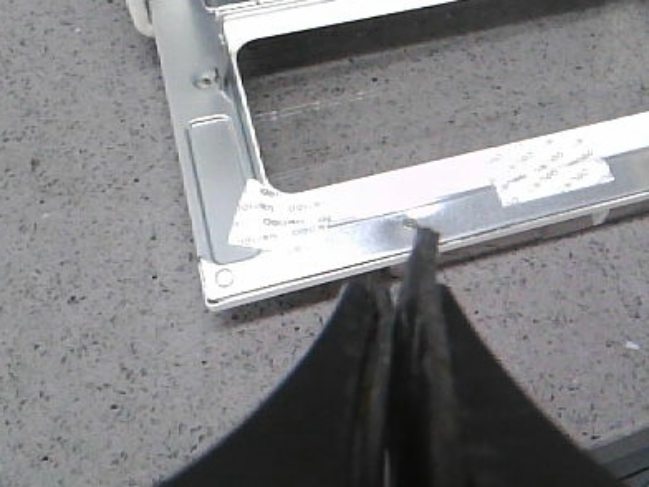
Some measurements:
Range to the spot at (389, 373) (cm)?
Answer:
The distance between the lens and the spot at (389, 373) is 11.1 centimeters.
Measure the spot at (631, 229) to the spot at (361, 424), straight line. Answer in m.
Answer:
The segment joining the spot at (631, 229) and the spot at (361, 424) has a length of 0.303 meters.
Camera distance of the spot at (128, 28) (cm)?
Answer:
Looking through the camera, the spot at (128, 28) is about 43.1 centimeters away.
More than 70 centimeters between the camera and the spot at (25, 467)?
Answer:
No.
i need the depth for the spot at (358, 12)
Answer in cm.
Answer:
The camera is separated from the spot at (358, 12) by 38.0 centimeters.
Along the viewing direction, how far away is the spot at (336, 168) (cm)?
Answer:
The spot at (336, 168) sits 38.0 centimeters from the camera.
